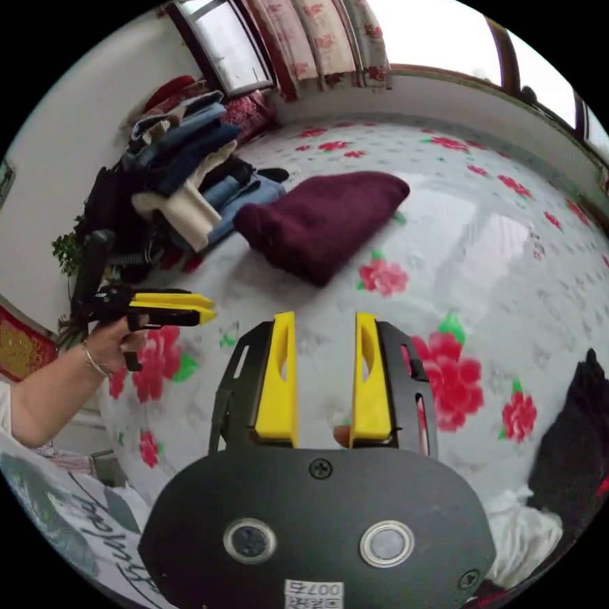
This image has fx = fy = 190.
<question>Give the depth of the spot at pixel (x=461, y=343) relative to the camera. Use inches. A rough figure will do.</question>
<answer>Around 10 in.</answer>
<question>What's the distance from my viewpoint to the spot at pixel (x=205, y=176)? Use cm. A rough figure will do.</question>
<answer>Close to 42 cm.</answer>
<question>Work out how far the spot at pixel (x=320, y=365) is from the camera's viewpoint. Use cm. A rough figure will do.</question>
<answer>29 cm, roughly.</answer>
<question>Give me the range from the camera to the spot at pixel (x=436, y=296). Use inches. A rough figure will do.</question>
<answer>12 in, roughly.</answer>
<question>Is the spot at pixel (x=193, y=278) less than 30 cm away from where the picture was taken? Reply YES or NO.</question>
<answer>NO.</answer>
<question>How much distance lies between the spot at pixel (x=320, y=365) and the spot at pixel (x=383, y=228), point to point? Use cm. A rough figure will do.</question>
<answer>Looks like 33 cm.</answer>
